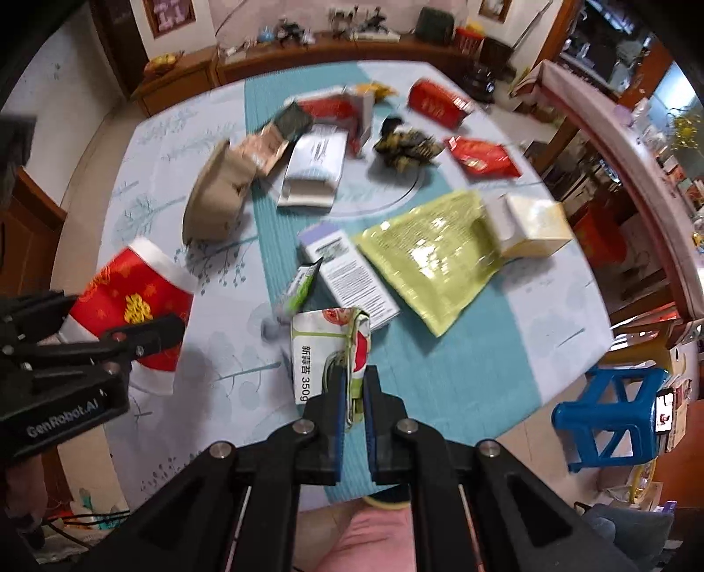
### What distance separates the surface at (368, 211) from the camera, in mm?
It's about 265 millimetres away.

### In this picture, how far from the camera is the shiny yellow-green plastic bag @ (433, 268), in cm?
Roughly 22.6 centimetres.

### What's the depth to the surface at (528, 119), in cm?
It's about 146.9 centimetres away.

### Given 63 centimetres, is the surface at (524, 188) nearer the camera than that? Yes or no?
Yes

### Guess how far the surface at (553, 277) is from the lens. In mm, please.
258 millimetres, roughly.

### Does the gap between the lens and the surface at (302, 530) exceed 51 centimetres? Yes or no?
Yes

